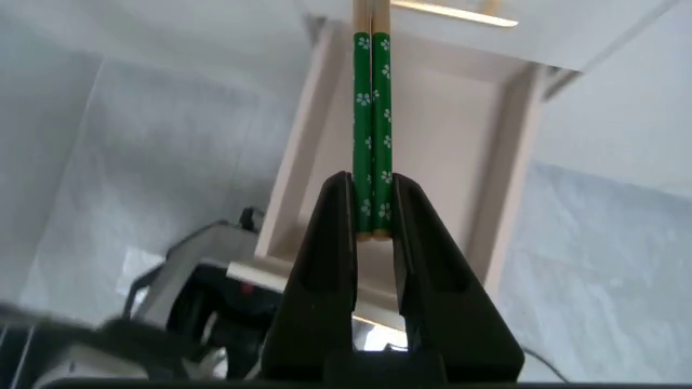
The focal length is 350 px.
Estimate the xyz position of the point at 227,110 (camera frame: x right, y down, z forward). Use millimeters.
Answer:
(-368, -264, 1108)

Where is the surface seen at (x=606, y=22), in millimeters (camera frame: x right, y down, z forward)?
(285, -189, 384)

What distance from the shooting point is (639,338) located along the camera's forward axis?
37.79 inches

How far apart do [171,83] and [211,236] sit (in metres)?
0.565

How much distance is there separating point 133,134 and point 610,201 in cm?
144.6

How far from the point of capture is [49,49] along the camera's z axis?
38.54 inches

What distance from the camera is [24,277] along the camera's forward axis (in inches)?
44.80

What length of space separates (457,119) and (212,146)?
0.768m

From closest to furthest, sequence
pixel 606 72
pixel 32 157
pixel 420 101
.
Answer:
pixel 606 72 < pixel 420 101 < pixel 32 157

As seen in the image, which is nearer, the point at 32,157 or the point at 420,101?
the point at 420,101

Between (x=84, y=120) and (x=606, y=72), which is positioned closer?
(x=606, y=72)

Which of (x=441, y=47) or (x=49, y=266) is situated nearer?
(x=441, y=47)

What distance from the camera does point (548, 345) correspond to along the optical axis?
3.222ft

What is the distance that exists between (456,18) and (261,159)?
0.772 meters

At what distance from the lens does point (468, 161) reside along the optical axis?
659mm

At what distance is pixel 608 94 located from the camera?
1.734 feet

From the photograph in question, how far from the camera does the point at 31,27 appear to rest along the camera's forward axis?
0.899 m

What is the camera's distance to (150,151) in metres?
1.135

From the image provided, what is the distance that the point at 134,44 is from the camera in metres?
0.821

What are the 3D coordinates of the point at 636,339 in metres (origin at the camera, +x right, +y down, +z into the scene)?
(0.794, 0.395, 0.961)

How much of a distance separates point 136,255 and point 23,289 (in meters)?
0.386

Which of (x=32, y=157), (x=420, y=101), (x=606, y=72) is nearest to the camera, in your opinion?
(x=606, y=72)

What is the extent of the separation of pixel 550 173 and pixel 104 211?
1384 mm
